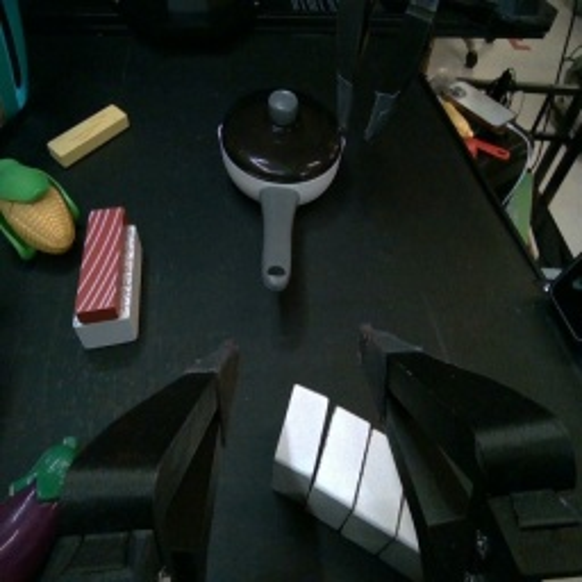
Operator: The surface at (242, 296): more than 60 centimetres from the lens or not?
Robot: No
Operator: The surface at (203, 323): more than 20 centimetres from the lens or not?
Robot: Yes
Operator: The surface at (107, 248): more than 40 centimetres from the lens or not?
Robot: No
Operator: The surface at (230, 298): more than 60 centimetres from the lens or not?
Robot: No
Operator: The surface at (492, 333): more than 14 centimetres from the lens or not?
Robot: Yes
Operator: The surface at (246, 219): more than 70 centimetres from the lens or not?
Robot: No
